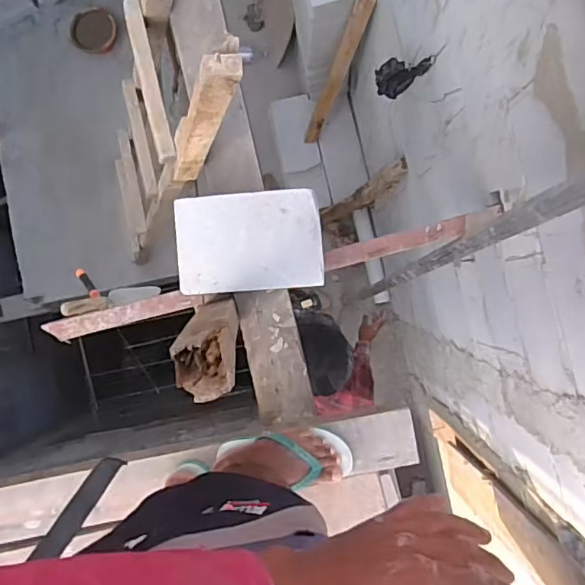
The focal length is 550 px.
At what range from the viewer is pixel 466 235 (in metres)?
1.188

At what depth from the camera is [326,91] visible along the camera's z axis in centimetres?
238.3

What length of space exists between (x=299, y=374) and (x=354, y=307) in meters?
1.817

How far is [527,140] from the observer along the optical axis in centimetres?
100.4

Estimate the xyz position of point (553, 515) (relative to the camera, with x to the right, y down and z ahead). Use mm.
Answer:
(610, 518, 1353)

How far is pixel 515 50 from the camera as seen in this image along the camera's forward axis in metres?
0.966

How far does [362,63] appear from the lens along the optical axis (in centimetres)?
228.9

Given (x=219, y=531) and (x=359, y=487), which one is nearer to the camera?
(x=219, y=531)

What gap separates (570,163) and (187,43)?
2.645 feet

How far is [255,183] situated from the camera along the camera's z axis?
1.146 metres

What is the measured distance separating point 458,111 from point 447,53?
137mm

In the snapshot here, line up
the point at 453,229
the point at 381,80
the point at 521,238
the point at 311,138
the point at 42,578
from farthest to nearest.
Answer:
the point at 311,138, the point at 381,80, the point at 453,229, the point at 521,238, the point at 42,578

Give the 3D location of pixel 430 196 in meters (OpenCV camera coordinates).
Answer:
(0.430, -0.306, 1.725)

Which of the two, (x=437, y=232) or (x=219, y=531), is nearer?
(x=219, y=531)

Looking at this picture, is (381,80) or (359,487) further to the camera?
(381,80)

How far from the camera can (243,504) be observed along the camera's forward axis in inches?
26.82

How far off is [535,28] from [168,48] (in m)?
0.749

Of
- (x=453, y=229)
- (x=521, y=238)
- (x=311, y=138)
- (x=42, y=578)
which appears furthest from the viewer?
(x=311, y=138)

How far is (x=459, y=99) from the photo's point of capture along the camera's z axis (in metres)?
1.289

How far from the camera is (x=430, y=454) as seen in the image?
109.27 inches

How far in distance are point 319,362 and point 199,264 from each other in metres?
0.545

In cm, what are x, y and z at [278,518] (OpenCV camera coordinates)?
(-1.7, 26.1, 65.6)

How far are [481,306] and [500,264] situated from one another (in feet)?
0.738
